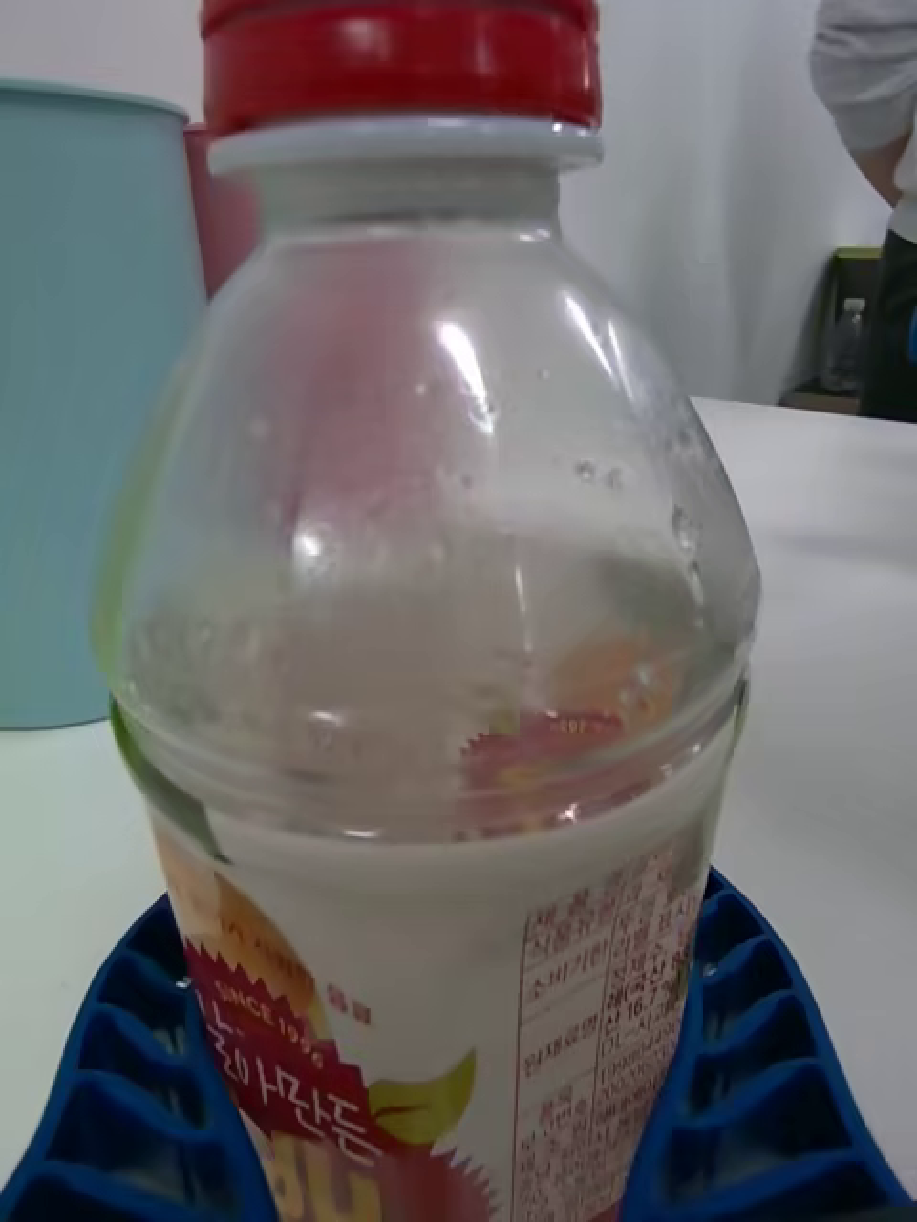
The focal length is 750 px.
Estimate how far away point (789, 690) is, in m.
0.322
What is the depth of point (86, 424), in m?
0.265
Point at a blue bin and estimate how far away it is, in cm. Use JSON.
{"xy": [100, 256], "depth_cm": 24.9}
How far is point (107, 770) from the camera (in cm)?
28.5
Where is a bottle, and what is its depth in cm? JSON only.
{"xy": [845, 354], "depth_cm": 137.5}
